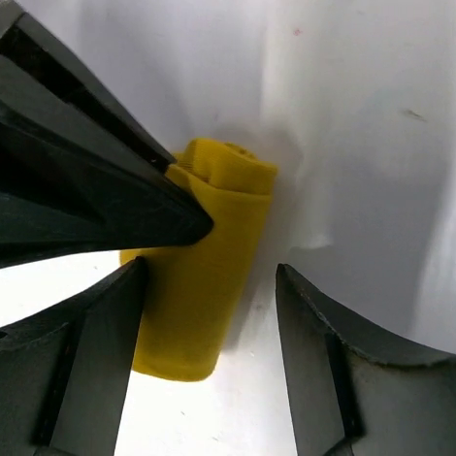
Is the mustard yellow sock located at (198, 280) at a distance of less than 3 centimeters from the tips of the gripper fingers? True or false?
True.
